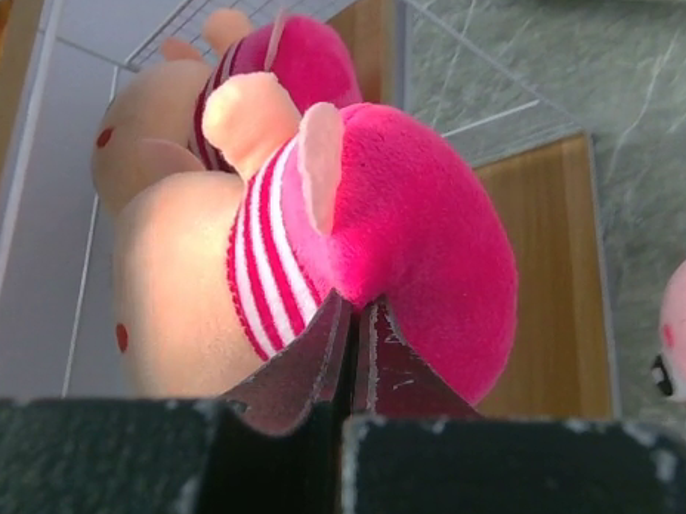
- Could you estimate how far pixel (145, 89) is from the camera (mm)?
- about 304 mm
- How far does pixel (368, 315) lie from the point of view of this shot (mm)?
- about 125 mm
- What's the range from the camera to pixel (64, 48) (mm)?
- about 400 mm
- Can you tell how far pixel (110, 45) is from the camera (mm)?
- about 425 mm
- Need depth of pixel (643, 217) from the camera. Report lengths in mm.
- about 429 mm
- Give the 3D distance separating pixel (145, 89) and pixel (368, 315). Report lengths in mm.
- about 232 mm
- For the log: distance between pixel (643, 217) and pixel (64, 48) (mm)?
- about 437 mm
